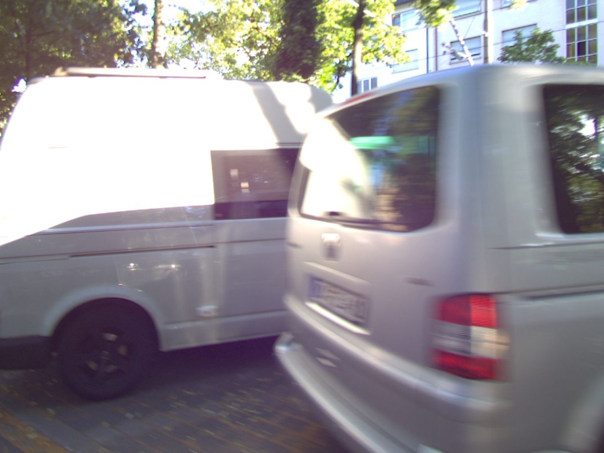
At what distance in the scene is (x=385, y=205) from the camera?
2.05m

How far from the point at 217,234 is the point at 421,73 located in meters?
2.38

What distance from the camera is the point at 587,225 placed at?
5.70 ft

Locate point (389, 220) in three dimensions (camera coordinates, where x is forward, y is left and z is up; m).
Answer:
(1.98, -0.34, 0.03)

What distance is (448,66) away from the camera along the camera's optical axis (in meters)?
1.85

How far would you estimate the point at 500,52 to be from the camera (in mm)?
1784

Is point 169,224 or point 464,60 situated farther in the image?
point 169,224

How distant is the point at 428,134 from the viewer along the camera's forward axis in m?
1.86

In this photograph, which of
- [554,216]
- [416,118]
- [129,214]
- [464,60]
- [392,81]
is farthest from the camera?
[129,214]

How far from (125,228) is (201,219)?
578 millimetres

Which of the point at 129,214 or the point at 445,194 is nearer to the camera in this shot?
the point at 445,194

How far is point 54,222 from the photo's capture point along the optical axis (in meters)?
3.42

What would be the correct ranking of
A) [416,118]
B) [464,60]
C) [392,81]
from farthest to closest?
[392,81] > [416,118] > [464,60]

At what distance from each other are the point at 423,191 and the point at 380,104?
505 mm

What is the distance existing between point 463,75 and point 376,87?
18.7 inches

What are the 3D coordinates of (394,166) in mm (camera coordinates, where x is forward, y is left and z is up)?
(2054, -377, 243)

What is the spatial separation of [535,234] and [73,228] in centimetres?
299

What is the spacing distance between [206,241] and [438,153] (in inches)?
92.6

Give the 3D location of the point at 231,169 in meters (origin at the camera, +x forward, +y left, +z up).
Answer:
(3.83, 0.55, 0.44)

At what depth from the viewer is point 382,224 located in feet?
6.76

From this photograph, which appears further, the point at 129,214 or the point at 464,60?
the point at 129,214

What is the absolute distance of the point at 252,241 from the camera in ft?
12.9

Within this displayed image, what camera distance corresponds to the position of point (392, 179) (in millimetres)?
2194
